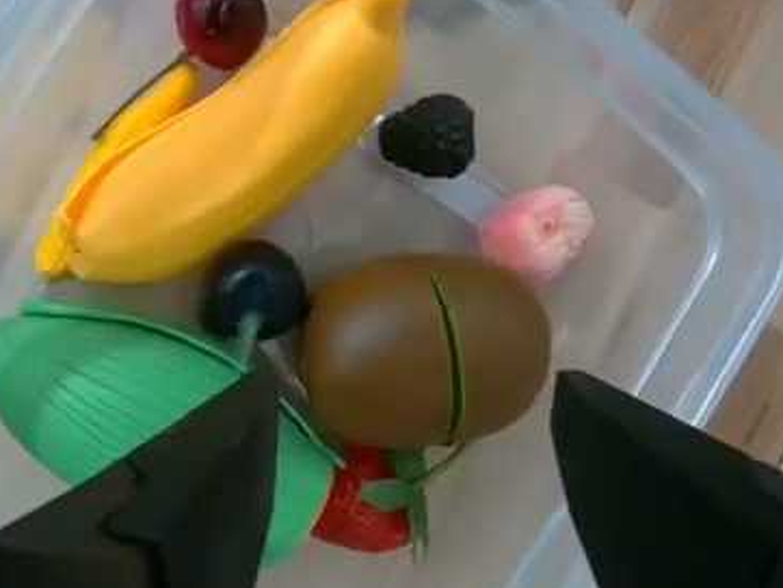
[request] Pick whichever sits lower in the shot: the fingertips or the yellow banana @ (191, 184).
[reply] the fingertips
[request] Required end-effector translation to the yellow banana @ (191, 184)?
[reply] 5.1 cm left; 2.2 cm up; 6.4 cm forward
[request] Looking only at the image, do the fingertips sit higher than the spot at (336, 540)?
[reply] yes
